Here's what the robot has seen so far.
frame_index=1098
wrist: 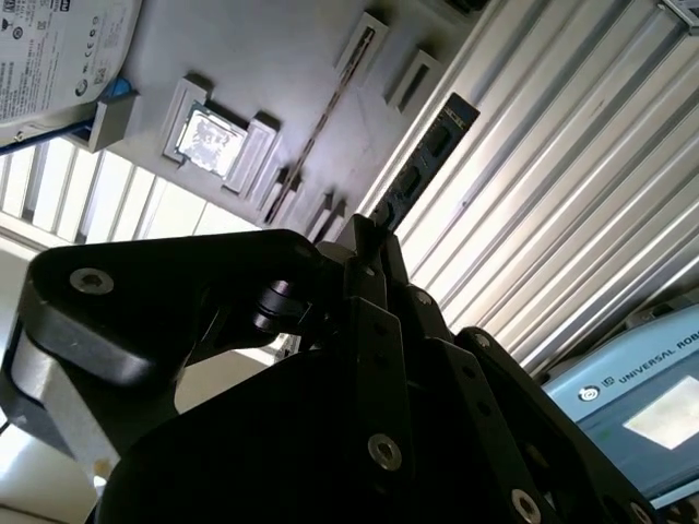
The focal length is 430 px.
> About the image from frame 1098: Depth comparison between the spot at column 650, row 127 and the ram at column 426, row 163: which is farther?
The more distant is the spot at column 650, row 127.
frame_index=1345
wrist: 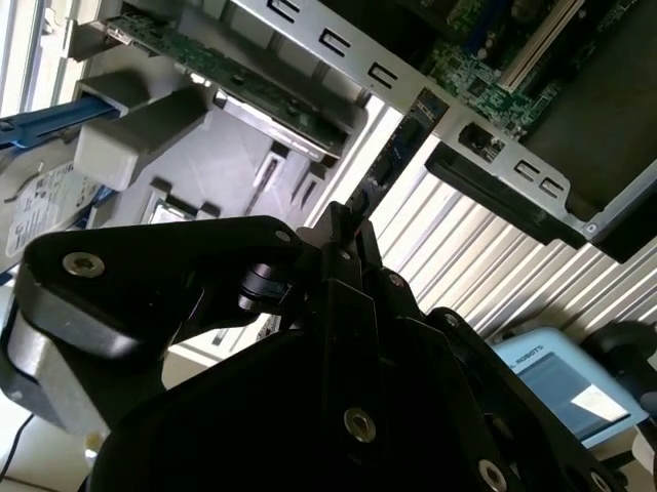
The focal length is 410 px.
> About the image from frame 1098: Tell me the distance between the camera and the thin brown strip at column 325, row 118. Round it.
28 cm, roughly.
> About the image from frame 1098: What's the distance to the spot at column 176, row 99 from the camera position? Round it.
Estimated at 26 cm.
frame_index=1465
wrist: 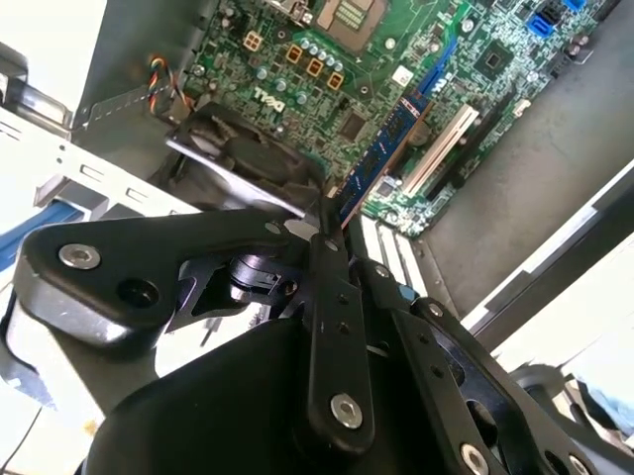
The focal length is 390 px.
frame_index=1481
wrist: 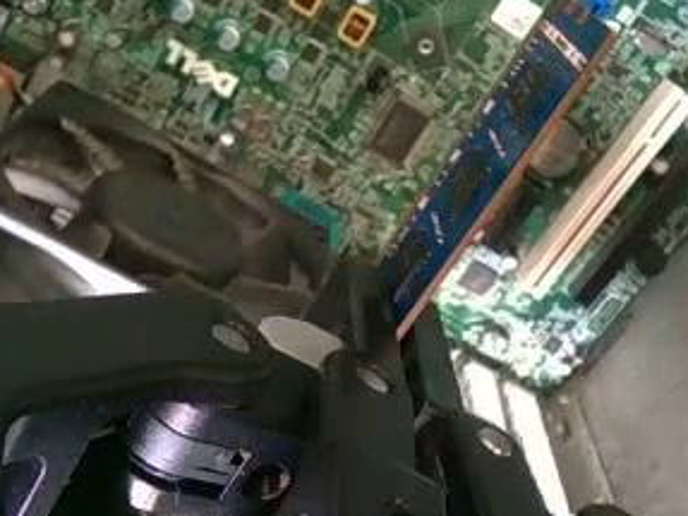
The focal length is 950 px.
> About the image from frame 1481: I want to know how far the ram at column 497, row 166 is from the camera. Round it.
It's roughly 15 cm from the lens.
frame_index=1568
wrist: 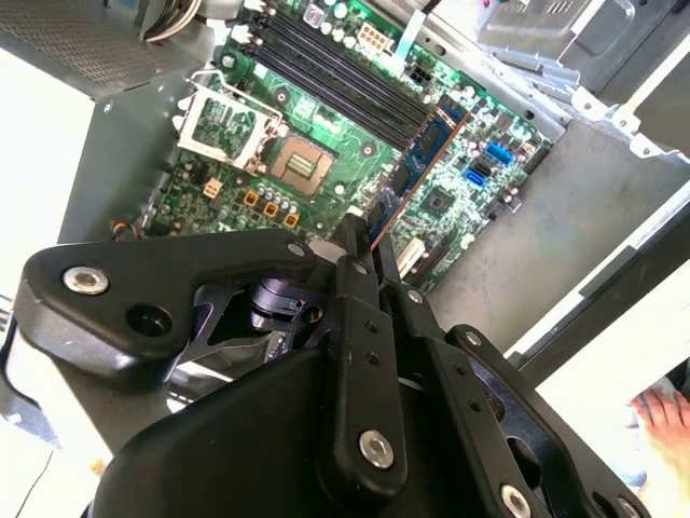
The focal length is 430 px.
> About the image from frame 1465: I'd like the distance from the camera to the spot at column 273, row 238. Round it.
Close to 11 cm.
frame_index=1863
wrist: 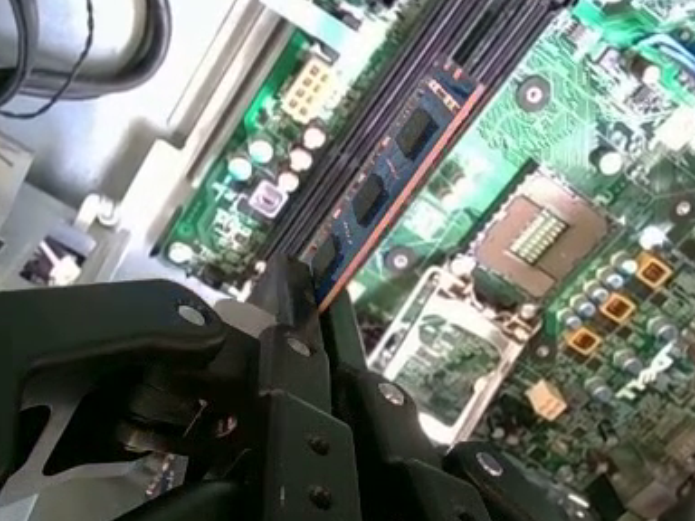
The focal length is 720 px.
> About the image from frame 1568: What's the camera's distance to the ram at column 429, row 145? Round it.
Around 14 cm.
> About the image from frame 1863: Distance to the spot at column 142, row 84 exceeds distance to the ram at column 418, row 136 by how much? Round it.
12 cm more distance.
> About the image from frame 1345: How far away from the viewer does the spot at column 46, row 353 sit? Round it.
Depth: 7 cm.
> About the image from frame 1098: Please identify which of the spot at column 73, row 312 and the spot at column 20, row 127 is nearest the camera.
Pretty sure it's the spot at column 73, row 312.
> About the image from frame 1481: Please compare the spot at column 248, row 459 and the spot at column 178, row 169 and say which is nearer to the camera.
Should be the spot at column 248, row 459.
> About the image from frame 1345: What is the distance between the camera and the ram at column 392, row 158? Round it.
The camera is 15 cm from the ram at column 392, row 158.
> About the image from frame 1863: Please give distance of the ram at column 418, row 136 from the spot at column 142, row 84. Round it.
approx 16 cm
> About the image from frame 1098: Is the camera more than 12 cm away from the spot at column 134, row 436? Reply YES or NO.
NO
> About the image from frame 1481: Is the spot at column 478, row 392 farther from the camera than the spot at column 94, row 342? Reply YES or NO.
YES
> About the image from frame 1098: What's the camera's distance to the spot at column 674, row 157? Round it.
Close to 29 cm.
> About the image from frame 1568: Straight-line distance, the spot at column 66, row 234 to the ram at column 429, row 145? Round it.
That's roughly 19 cm.
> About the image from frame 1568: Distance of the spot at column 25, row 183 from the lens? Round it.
Maybe 20 cm.
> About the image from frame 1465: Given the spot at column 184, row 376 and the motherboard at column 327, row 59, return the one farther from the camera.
The motherboard at column 327, row 59 is more distant.
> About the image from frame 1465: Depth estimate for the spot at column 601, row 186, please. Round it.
It's 22 cm away.
